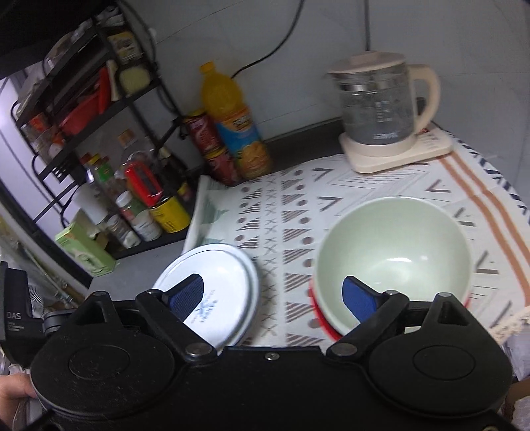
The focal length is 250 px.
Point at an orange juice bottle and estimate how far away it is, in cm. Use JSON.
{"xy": [235, 122], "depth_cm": 46.0}
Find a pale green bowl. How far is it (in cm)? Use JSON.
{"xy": [394, 259], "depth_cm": 25.7}
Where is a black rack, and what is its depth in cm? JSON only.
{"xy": [102, 119], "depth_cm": 33.8}
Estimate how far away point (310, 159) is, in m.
0.521
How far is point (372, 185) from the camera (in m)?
0.407
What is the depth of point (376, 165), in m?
0.407
